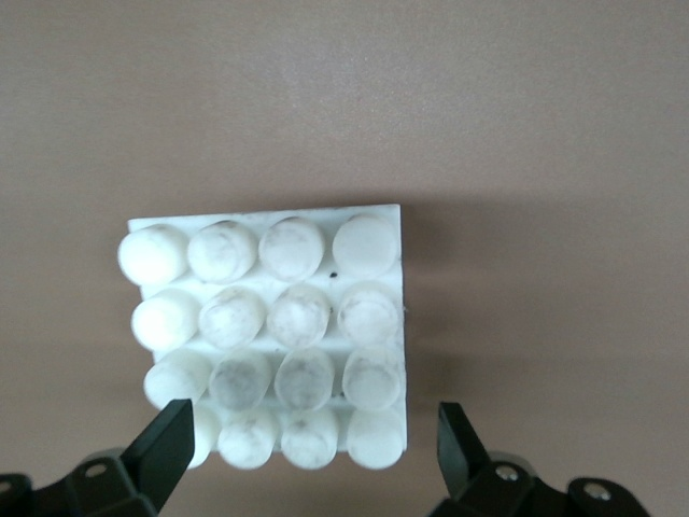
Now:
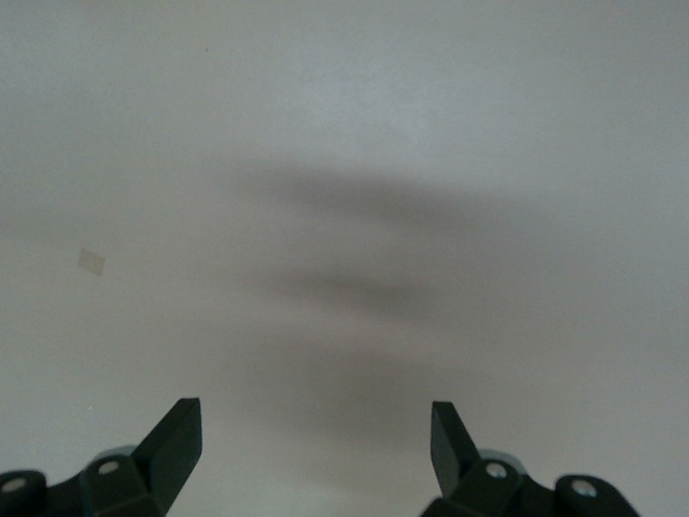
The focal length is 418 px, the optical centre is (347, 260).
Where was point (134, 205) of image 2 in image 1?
out of view
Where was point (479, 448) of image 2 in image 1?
on the gripper
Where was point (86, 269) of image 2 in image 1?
out of view
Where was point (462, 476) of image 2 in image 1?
on the gripper
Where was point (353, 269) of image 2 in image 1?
[240, 176]
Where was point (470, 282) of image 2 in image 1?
[515, 158]
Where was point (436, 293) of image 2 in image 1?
[438, 199]
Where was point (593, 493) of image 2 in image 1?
on the gripper
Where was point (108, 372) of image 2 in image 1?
out of view
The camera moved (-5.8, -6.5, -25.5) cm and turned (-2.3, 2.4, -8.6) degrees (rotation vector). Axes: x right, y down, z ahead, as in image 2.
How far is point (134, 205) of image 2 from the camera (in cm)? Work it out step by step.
Match in image 1: out of view, so can't triangulate
Depth by eye ≈ 44.5 cm
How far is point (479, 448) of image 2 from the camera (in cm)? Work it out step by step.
Match in image 1: it moves with the camera, so can't triangulate
Depth by eye ≈ 48.9 cm
